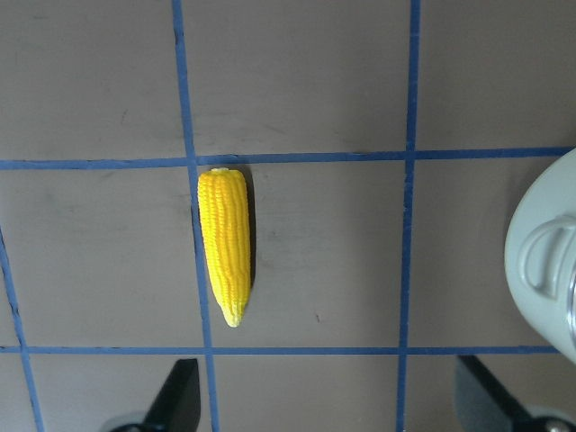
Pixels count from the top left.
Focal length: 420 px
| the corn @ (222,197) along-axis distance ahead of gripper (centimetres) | 26.9 |
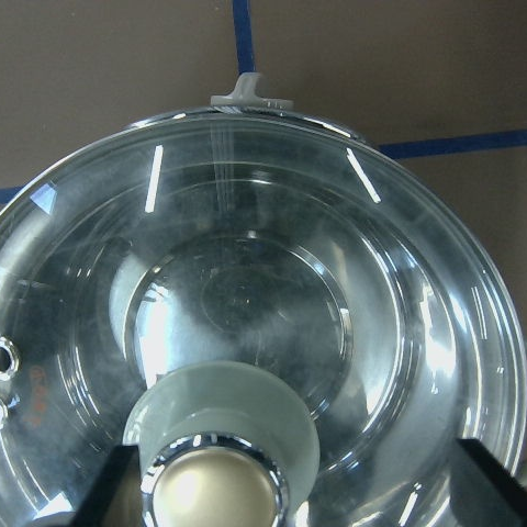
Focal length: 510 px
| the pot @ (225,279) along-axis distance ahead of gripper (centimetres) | 9.7 |
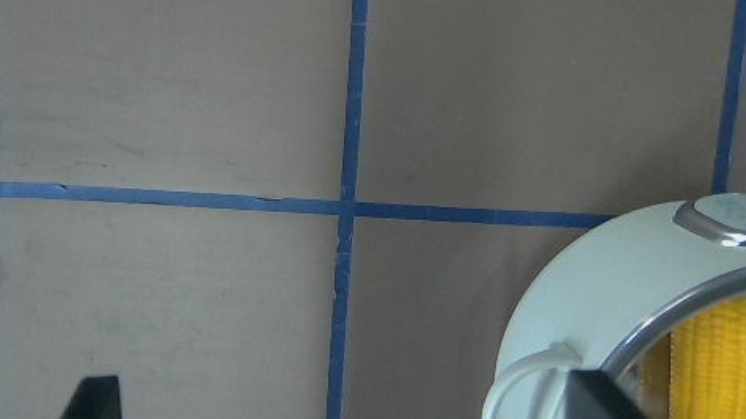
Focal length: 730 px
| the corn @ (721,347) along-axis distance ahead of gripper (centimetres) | 21.9 |
